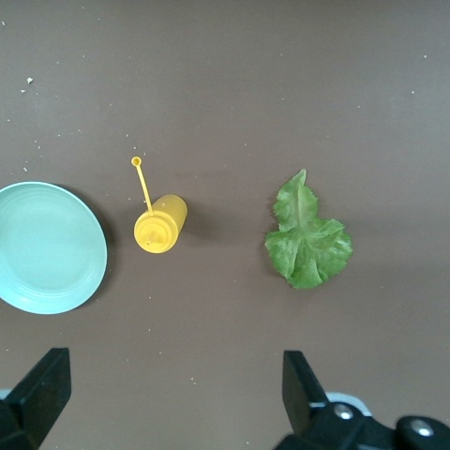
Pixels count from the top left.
(1) Imagine looking back at the camera from the far side of the scene. Would the leaf be on your right or left compared to the yellow squeeze bottle at (x=158, y=227)?
[A] right
[B] left
Solution: B
(2) If x runs from the photo's left edge rightward, is the yellow squeeze bottle at (x=158, y=227)'s x minus the leaf's x positive?
[A] no
[B] yes
Solution: A
